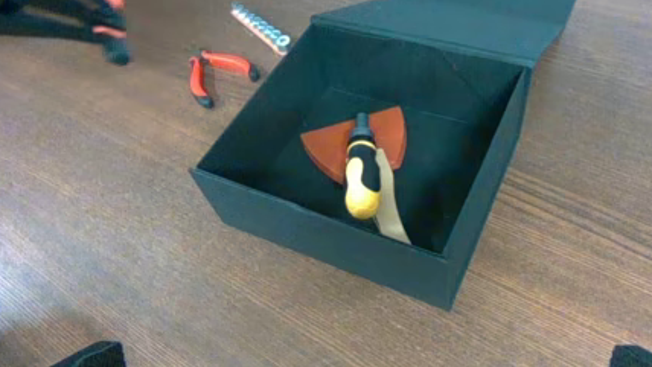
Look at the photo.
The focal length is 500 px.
Prompt: please estimate depth for the point at (323, 322)
Response: 36.6 cm

Prompt: ok so the point at (270, 200) and the point at (287, 96), which one is further away from the camera in this shot
Response: The point at (287, 96)

Prompt: Distance between the point at (270, 200) and the point at (323, 322) please
Response: 10.2 cm

Prompt: Which is the more faraway one, the point at (265, 47) or the point at (390, 116)?
Response: The point at (265, 47)

Prompt: how far away is the point at (634, 8) from the camera in this shot
Response: 50.3 cm

